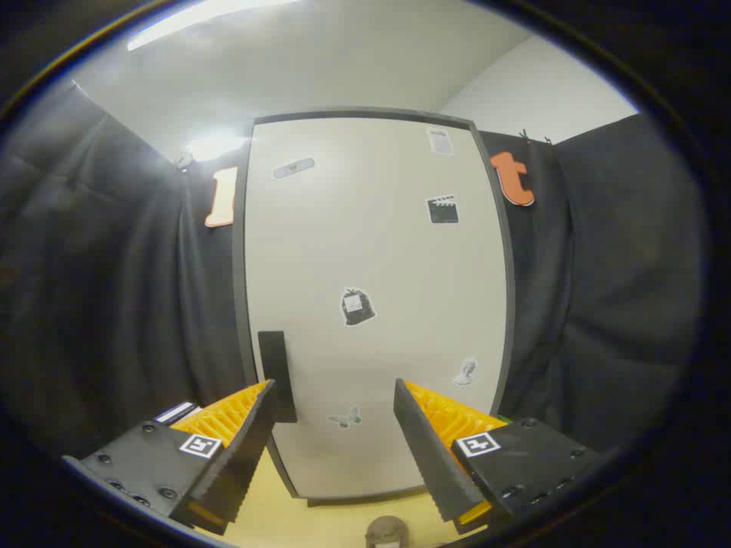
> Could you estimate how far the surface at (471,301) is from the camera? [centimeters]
30.7 cm
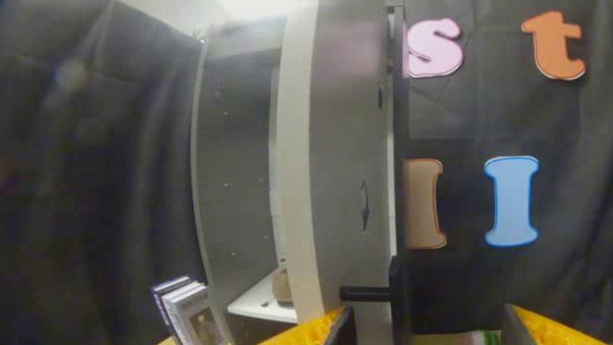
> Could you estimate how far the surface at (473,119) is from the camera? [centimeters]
80.1 cm
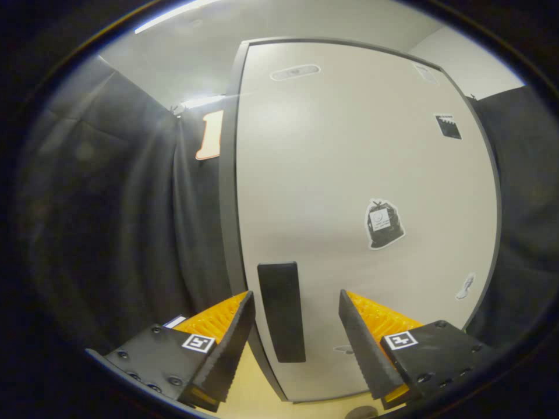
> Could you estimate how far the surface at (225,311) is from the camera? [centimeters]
10.5 cm
